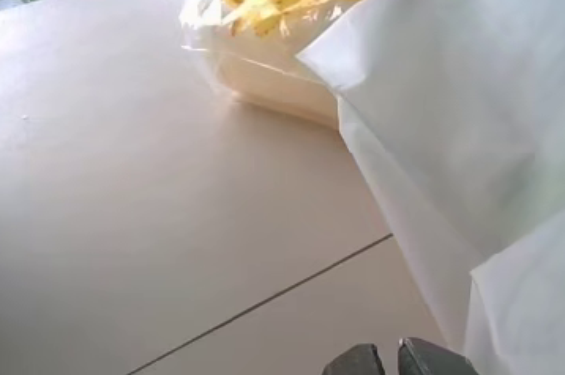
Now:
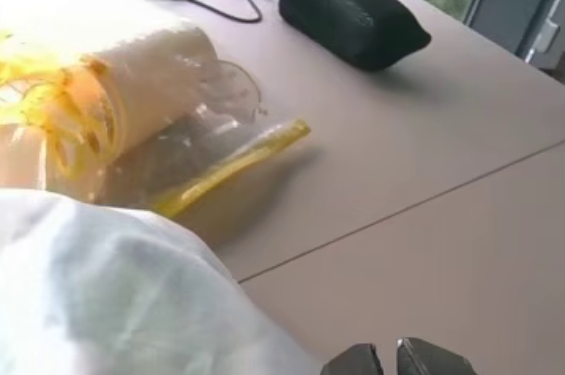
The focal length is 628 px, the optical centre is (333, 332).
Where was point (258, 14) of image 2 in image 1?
out of view
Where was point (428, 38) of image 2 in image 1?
out of view
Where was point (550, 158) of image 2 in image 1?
out of view
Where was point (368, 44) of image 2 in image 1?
out of view
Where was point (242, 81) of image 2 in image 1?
out of view
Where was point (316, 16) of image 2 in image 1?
out of view
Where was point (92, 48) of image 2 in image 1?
out of view
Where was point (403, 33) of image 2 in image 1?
out of view
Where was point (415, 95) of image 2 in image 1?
out of view
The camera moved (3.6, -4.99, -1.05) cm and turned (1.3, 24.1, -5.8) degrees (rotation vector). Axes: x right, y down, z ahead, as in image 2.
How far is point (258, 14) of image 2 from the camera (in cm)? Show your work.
Match in image 1: out of view, so can't triangulate
Estimated depth ≈ 53.3 cm
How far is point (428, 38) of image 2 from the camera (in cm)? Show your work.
Match in image 1: out of view, so can't triangulate
Estimated depth ≈ 51.6 cm
